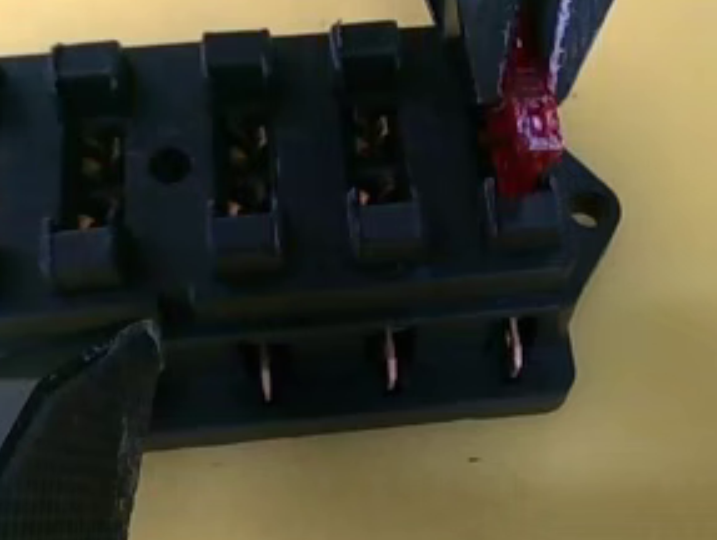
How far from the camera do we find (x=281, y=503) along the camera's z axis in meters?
0.122

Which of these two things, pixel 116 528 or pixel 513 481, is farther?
pixel 513 481

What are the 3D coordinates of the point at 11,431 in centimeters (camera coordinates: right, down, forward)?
(-2.4, 1.1, 7.0)

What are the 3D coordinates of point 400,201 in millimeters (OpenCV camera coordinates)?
(5, -8, 111)

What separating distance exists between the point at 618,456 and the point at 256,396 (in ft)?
0.150

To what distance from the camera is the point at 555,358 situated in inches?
4.71

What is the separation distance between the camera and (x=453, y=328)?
0.379ft

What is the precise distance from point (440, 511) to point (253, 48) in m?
0.060

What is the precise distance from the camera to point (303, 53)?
12.1 cm

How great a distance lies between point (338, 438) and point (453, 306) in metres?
0.026

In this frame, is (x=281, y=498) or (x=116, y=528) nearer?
(x=116, y=528)

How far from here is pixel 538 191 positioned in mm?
107

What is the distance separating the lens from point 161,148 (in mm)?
116

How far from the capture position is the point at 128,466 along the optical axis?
0.095 m

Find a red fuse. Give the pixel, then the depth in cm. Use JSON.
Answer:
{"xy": [518, 133], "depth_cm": 10.3}

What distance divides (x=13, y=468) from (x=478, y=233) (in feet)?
0.190

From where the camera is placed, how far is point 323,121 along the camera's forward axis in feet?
0.381
